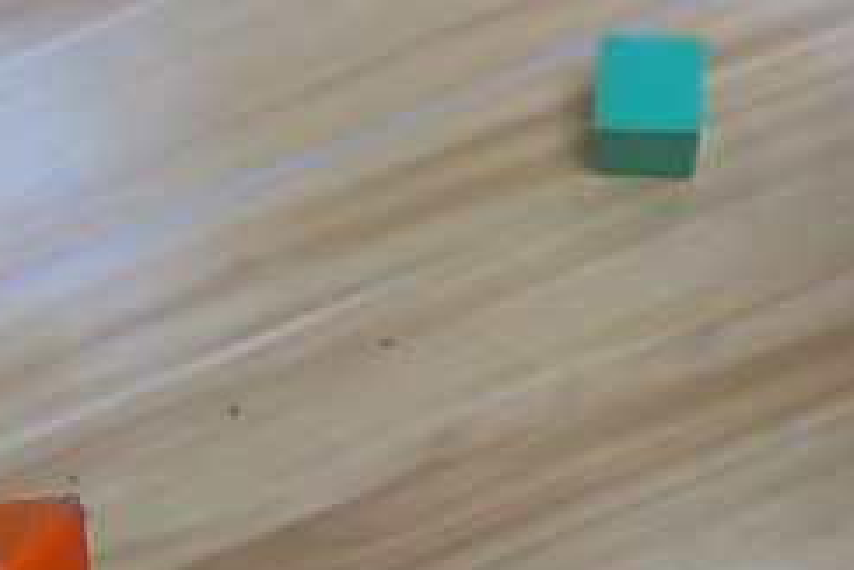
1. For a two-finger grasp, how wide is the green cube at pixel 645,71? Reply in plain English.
Side to side, the width of the green cube at pixel 645,71 is about 4.0 cm.
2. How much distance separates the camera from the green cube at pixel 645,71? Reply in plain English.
In this image, the depth of the green cube at pixel 645,71 is roughly 52.3 cm.
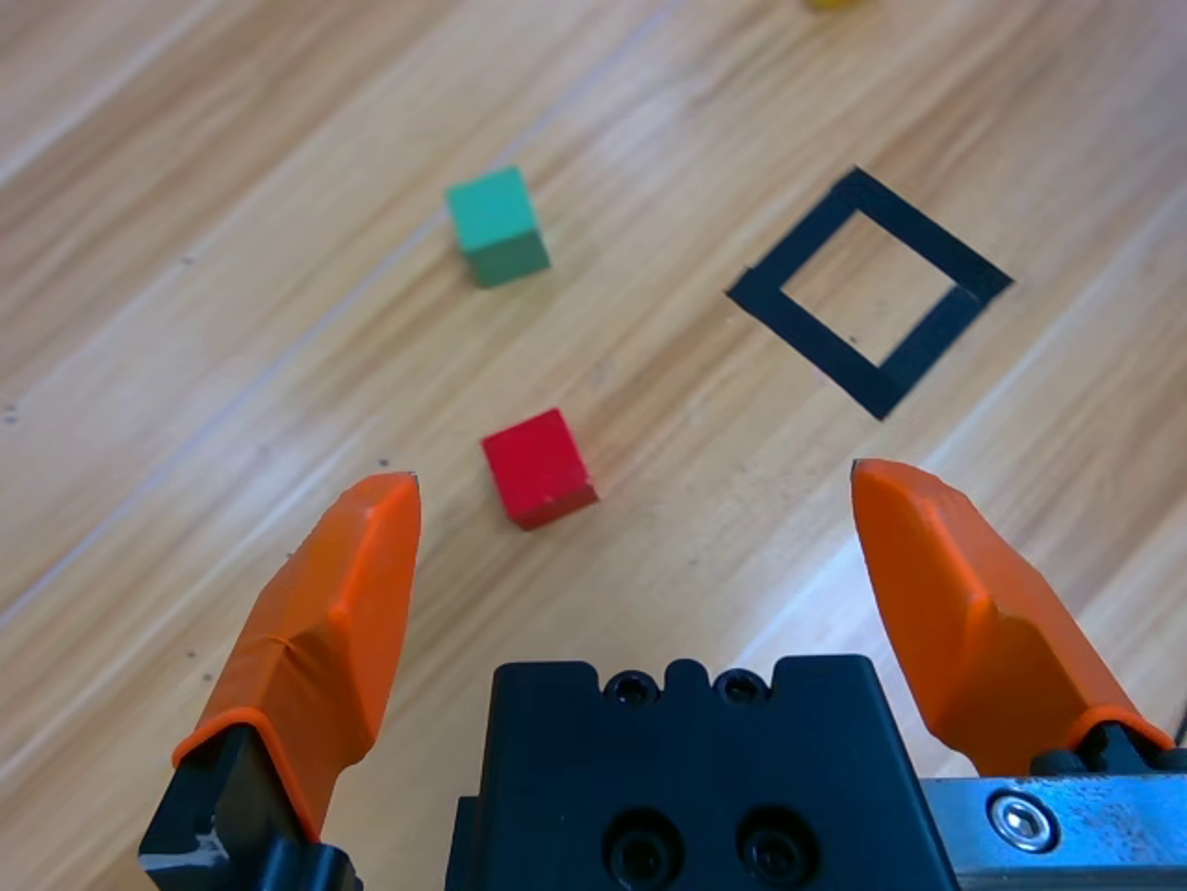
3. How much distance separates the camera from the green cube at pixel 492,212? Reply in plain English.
In this image, the depth of the green cube at pixel 492,212 is roughly 36.8 cm.
